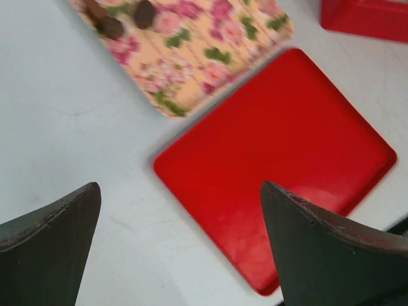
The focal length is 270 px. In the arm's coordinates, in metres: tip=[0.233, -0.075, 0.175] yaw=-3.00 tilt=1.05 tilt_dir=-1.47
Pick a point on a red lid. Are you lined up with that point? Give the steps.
Red lid: pixel (282, 172)
Where the gripper would land if lowered straight down: (170, 193)
Offset right in the picture ~ 0.136 m
Offset up in the picture ~ 0.025 m
Picture right, in the arm's axes = (cos(yaw), sin(yaw)) = (cos(-3.00), sin(-3.00)) = (-0.990, -0.141)
Picture up, in the arm's axes = (-sin(yaw), cos(yaw)) = (0.141, -0.990)
Move = offset right * picture right + offset up * picture up = 0.136 * (-0.990, -0.141) + 0.025 * (0.141, -0.990) = (-0.131, -0.044) m
Goal = tip + move = (0.233, -0.075) + (-0.131, -0.044) = (0.102, -0.119) m
Length of the move = sqrt((-0.131)**2 + (-0.044)**2) = 0.138 m
Lined up (within 0.02 m)? 0.138 >= 0.02, so no
